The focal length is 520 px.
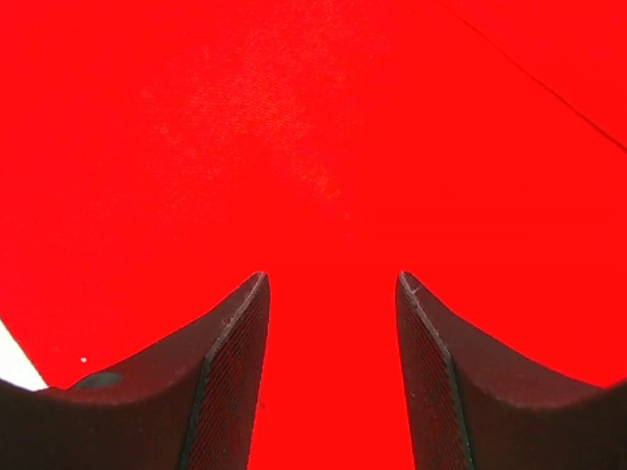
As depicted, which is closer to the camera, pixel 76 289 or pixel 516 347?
pixel 516 347

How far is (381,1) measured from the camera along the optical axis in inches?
8.06

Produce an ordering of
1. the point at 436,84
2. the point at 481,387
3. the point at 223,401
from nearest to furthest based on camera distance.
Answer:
the point at 481,387 < the point at 223,401 < the point at 436,84

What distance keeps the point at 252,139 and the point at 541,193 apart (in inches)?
4.75

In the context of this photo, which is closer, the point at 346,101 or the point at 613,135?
the point at 613,135

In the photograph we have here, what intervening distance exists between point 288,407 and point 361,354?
0.137ft

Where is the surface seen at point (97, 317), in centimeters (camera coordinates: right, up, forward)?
(-10.6, -4.0, 26.1)

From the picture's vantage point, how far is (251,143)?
228 mm

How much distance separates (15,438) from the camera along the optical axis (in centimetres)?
4.0

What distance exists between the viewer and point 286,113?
221mm

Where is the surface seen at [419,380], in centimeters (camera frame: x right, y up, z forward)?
(2.1, -2.9, 10.5)

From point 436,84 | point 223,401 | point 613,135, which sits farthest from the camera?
point 436,84

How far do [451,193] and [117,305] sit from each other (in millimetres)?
167

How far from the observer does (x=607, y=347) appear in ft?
0.605

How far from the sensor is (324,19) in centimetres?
21.3

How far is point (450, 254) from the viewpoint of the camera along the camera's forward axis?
7.94 inches

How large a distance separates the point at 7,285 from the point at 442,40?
24.9cm

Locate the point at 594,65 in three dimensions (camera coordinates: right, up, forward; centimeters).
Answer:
(10.1, 6.1, 18.0)

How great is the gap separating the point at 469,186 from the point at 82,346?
20.2 cm

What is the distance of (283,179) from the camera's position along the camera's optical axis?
8.81 inches

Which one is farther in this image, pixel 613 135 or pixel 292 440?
pixel 292 440

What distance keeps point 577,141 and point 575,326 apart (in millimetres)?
68

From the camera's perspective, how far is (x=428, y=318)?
107 mm
